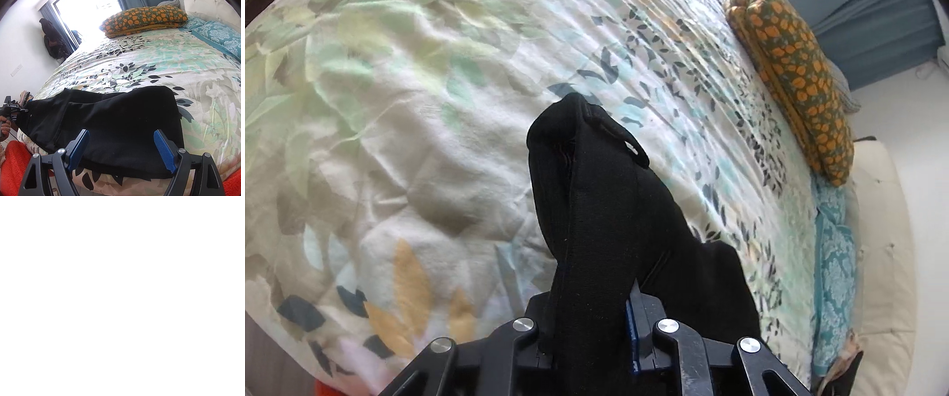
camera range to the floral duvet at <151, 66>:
33.8 cm.
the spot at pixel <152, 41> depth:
55.6 cm.
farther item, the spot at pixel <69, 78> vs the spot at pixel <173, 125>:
The spot at pixel <69, 78>.
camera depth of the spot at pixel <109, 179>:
12.9 cm.
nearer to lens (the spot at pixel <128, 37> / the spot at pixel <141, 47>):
The spot at pixel <141, 47>.
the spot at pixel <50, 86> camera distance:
62.3 cm.
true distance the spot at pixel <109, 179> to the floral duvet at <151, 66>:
36.0 cm.
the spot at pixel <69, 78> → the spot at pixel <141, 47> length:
46.7 cm.
